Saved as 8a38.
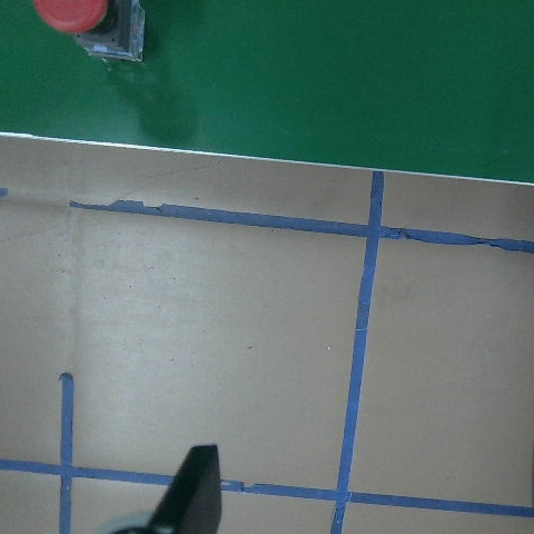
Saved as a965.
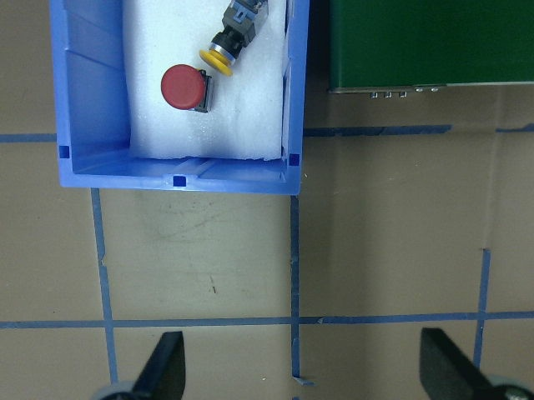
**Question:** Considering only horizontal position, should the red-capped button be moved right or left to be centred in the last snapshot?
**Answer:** right

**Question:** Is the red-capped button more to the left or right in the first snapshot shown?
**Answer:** left

